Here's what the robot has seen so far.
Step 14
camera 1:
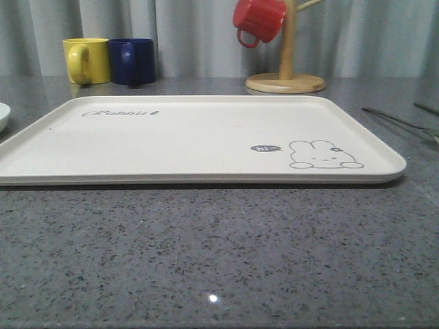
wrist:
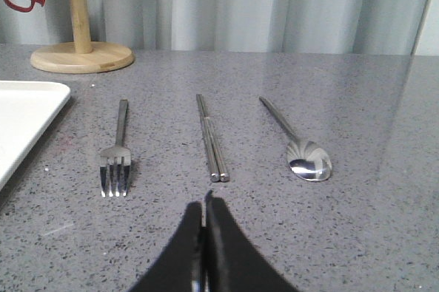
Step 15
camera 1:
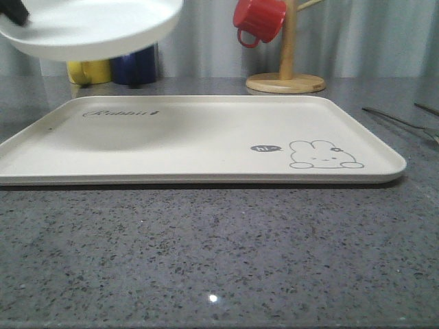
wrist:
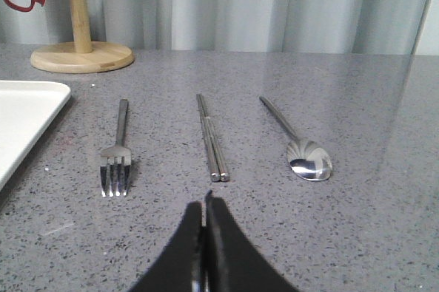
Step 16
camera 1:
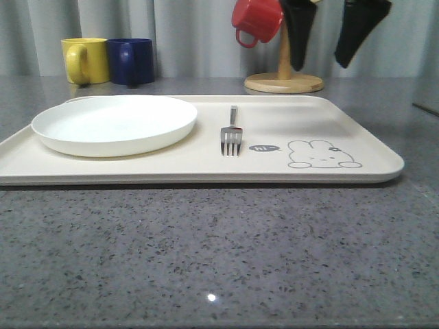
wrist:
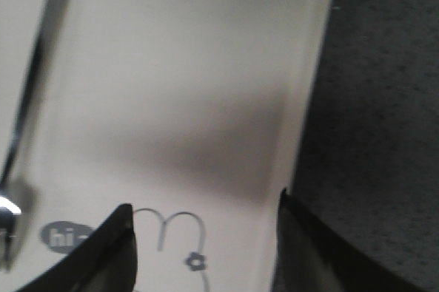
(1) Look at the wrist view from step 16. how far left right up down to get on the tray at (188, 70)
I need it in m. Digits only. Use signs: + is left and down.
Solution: [0.01, -0.03]
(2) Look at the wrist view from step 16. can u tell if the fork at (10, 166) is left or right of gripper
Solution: left
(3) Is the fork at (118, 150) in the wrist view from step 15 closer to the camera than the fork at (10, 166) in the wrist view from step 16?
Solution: no
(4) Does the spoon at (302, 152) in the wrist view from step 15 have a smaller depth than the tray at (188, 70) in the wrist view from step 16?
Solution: no
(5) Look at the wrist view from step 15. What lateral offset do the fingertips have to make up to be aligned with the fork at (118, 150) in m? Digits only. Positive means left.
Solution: 0.07
